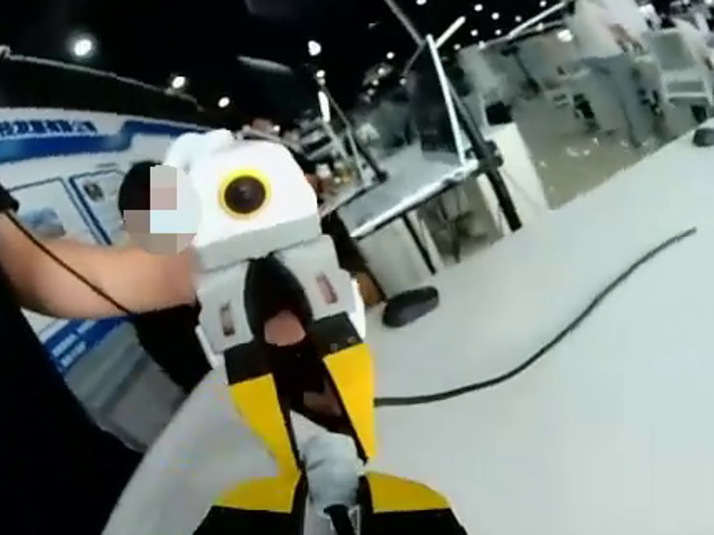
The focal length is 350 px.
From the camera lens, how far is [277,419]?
0.145 m

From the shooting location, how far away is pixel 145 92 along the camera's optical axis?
2.346 m

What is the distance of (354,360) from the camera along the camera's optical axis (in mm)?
163

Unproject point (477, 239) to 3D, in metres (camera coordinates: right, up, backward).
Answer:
(0.864, 0.213, -2.418)

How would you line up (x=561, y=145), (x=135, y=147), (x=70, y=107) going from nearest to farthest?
(x=70, y=107)
(x=135, y=147)
(x=561, y=145)

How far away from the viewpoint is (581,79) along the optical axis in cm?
300.8

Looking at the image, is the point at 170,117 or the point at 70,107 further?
the point at 170,117

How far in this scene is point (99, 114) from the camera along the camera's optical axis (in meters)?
1.699

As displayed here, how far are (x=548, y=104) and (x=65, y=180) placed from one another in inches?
192.59

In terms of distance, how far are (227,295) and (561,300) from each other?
1.292 feet

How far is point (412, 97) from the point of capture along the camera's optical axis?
0.782 meters

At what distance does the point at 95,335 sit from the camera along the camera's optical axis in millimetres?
1189

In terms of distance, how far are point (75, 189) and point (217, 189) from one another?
182.9 cm

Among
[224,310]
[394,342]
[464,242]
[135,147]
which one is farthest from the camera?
[464,242]

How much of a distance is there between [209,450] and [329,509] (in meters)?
0.241

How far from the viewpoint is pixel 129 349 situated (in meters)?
1.351

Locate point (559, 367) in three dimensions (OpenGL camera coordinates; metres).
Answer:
(0.210, -0.095, -0.309)

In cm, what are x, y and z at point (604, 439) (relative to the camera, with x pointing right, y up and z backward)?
(20.9, -13.1, -21.1)

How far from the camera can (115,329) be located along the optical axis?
132.2 cm

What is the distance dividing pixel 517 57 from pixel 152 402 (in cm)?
541.1

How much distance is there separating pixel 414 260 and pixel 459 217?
77.5cm

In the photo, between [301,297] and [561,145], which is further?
[561,145]

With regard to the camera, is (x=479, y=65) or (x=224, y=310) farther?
(x=479, y=65)
